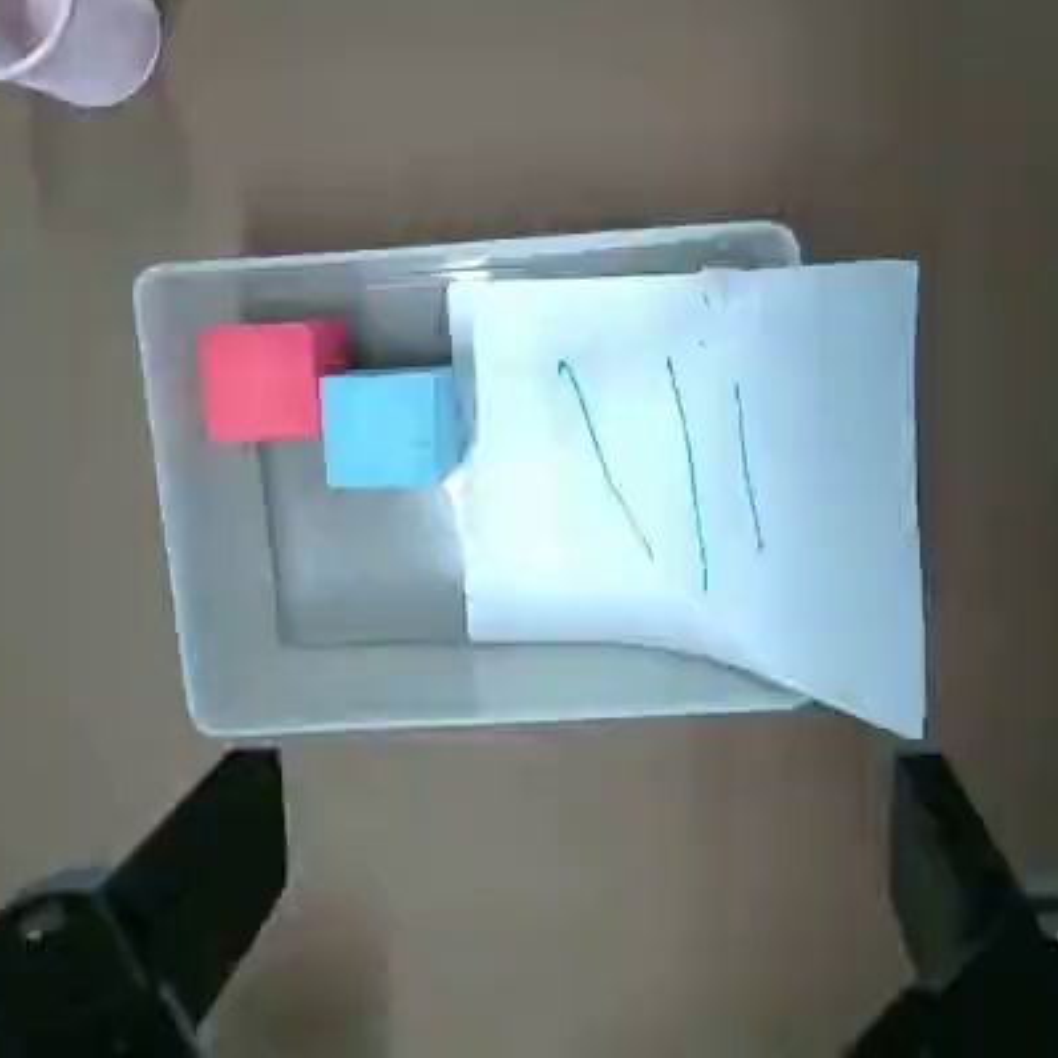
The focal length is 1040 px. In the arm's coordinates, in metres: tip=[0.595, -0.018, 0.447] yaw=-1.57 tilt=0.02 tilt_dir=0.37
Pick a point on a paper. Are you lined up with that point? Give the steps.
Paper: at (820, 503)
Where the gripper would land: (652, 437)
Gap right in the picture ≈ 0.082 m
Gap up in the picture ≈ -0.018 m
Picture right, in the arm's axes = (cos(yaw), sin(yaw)) = (cos(-1.57), sin(-1.57)) = (0.001, -1.000)
Picture up, in the arm's axes = (-sin(yaw), cos(yaw)) = (1.000, 0.001)
Move = gap right × picture right + gap up × picture up = 0.082 × (0.001, -1.000) + (-0.018) × (1.000, 0.001) = (-0.018, -0.082) m
New position = tip + move = (0.595, -0.018) + (-0.018, -0.082) = (0.577, -0.100) m
Distance to move = √((-0.018)² + (-0.082)²) = 0.084 m
Lined up (within 0.02 m)? 0.084 ≥ 0.02, so no
